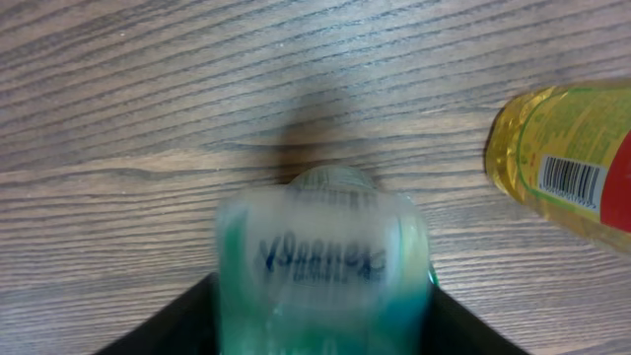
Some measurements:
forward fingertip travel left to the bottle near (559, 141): 5 centimetres.
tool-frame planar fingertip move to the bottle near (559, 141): 10 centimetres to the right, 3 centimetres up.
